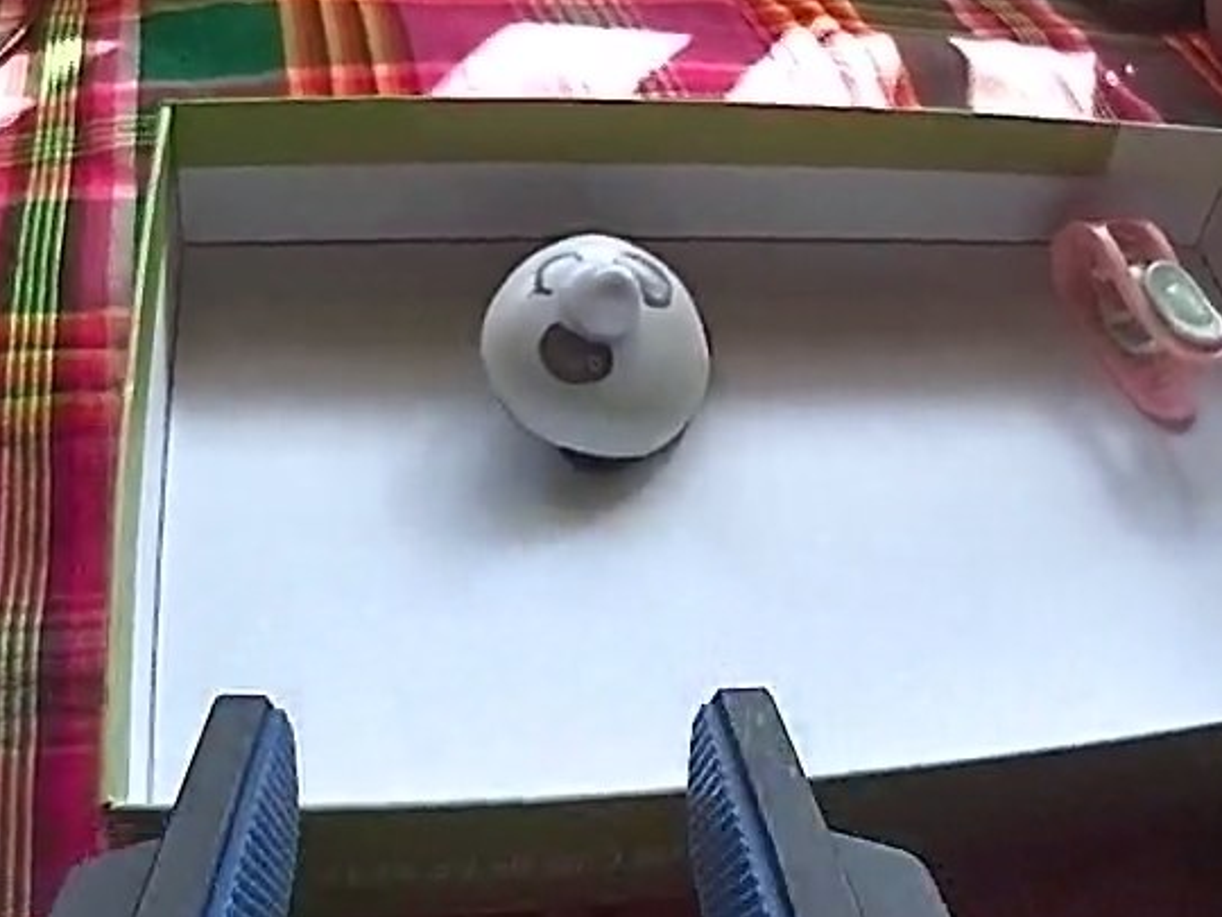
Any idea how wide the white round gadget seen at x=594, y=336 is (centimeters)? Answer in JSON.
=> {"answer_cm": 4.1}
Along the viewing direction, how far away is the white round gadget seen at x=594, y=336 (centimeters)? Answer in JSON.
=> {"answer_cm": 23.8}
